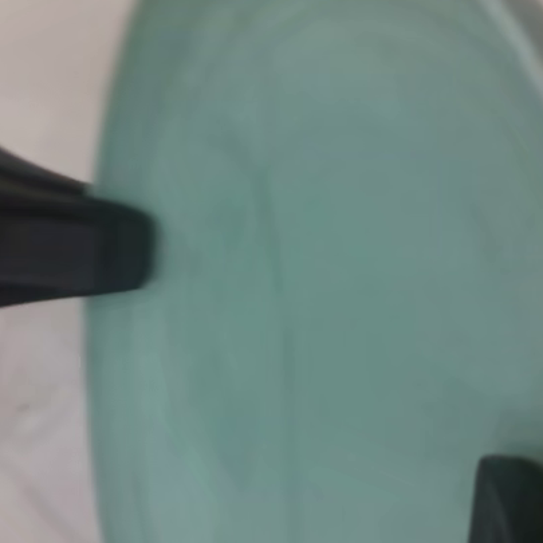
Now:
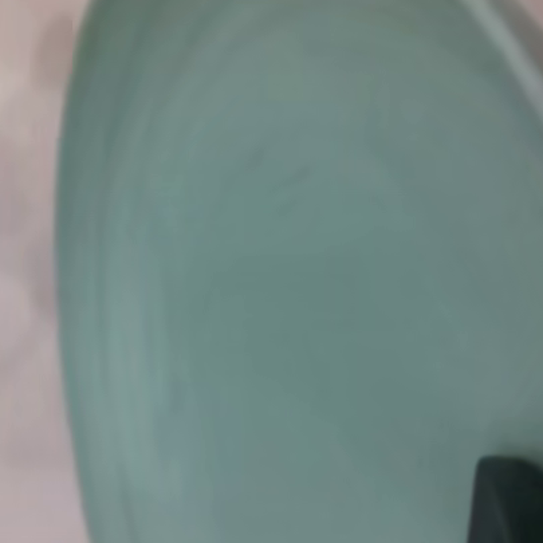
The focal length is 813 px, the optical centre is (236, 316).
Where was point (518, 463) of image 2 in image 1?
on the gripper
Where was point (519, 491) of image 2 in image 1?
on the gripper
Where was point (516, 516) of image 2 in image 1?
on the gripper
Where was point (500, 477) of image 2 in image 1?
on the gripper
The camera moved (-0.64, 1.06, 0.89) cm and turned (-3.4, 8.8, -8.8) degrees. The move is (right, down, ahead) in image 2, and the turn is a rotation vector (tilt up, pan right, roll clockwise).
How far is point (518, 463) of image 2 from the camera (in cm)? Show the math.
Same point in image 1: it moves with the camera, so can't triangulate
Depth by eye ≈ 12.1 cm
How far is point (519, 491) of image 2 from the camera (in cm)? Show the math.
Same point in image 1: it moves with the camera, so can't triangulate
Depth by eye ≈ 11.1 cm
